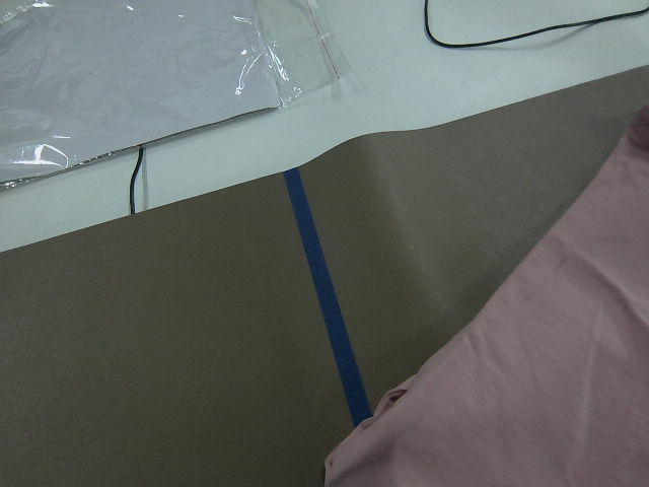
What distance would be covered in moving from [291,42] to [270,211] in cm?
30.5

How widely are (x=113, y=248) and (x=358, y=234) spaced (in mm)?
154

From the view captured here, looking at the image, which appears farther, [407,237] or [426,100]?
[426,100]

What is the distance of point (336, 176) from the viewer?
0.298m

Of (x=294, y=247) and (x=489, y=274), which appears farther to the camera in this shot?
(x=294, y=247)

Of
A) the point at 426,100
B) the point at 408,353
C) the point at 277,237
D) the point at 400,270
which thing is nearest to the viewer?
the point at 408,353

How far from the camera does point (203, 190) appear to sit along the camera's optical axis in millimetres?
438

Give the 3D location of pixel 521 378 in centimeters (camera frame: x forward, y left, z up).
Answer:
(22.7, -9.5, -6.4)

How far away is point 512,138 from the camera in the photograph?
29.4 centimetres

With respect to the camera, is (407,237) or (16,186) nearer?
(407,237)

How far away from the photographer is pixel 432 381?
0.227 m

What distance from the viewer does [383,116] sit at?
45.2 centimetres

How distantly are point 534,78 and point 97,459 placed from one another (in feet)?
1.529

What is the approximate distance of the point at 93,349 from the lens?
0.265 m

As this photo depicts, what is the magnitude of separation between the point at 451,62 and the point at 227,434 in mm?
408

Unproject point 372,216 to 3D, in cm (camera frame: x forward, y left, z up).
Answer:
(28.1, -2.8, 1.8)

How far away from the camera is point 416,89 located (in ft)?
1.519

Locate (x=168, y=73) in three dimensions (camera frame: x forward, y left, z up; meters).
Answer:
(0.515, 0.171, 0.189)

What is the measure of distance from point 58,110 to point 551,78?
50.9 cm

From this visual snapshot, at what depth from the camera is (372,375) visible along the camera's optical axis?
0.237 meters

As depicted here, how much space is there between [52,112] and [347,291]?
432 mm

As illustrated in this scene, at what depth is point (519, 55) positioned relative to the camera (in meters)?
0.468

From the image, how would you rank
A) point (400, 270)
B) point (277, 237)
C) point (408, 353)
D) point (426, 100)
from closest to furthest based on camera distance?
point (408, 353), point (400, 270), point (277, 237), point (426, 100)
